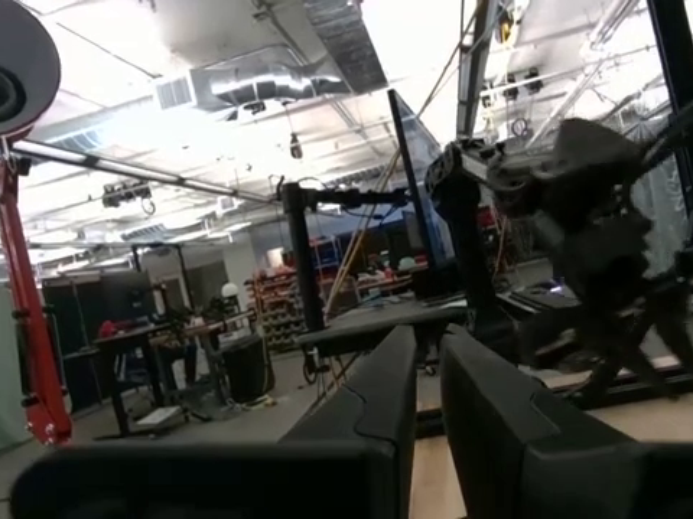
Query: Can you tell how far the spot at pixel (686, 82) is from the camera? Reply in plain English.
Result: The distance from the camera to the spot at pixel (686, 82) is 0.63 m.
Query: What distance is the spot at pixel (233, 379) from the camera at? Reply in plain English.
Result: From the lens, the spot at pixel (233, 379) is about 4.11 m away.
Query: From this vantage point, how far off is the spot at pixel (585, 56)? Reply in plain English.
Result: Looking through the camera, the spot at pixel (585, 56) is about 4.49 m away.
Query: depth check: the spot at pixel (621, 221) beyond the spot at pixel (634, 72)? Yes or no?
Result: no
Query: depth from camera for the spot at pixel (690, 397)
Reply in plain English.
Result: The spot at pixel (690, 397) appears at a camera distance of 0.63 m.
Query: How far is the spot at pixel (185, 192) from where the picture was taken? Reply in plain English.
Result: The spot at pixel (185, 192) lies at roughly 5.26 m from the camera.
